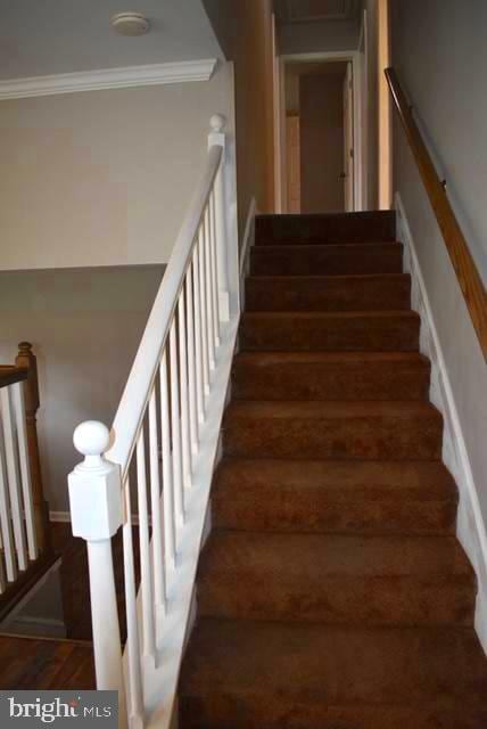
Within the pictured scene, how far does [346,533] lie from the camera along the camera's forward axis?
180 centimetres

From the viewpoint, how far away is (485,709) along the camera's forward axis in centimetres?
130

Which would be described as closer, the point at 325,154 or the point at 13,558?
the point at 13,558

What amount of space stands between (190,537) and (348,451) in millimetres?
714

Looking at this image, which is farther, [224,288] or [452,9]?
[224,288]

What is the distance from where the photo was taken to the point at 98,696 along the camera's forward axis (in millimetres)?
1072

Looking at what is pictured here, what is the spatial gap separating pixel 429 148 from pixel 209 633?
2.01 meters

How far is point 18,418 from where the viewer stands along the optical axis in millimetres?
2789

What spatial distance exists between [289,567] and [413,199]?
1.92 meters

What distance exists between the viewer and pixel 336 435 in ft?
6.59

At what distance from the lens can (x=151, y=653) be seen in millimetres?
1338

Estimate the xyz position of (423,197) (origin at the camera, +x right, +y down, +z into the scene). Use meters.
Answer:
(0.82, -0.76, 2.37)

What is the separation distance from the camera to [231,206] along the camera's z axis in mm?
2342

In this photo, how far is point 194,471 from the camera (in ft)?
5.90

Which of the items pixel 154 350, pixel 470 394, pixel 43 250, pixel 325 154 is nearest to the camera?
pixel 154 350

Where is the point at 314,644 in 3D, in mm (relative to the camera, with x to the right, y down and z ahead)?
(203, 798, 1481)

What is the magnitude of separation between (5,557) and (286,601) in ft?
6.01

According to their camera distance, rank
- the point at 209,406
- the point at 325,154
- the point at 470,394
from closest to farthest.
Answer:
the point at 470,394 → the point at 209,406 → the point at 325,154

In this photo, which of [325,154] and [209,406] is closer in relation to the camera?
[209,406]

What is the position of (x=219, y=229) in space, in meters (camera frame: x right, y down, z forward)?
(-0.10, -0.57, 2.21)

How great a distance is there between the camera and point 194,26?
6.09 ft

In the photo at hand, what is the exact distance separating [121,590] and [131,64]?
9.66 ft

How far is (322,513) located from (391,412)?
504mm
